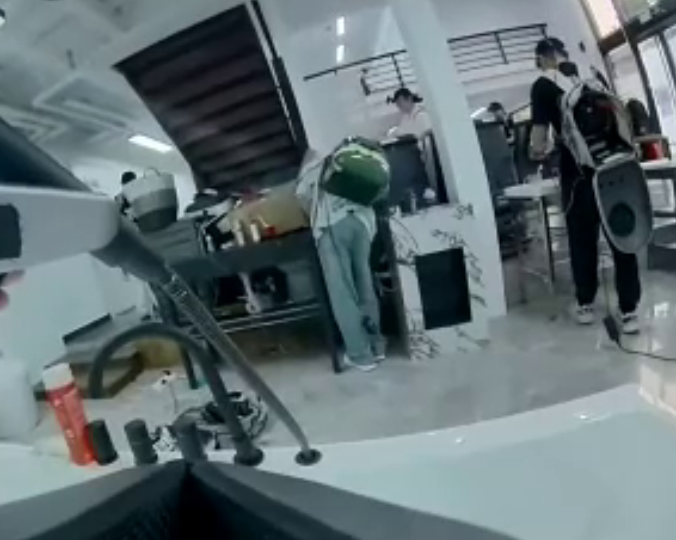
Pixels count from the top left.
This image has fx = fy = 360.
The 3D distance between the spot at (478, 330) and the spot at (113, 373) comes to 10.0 feet.
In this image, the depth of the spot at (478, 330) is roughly 8.5 feet.
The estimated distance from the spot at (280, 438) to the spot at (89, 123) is 14.6 feet.
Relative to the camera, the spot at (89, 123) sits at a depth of 12.2 feet.
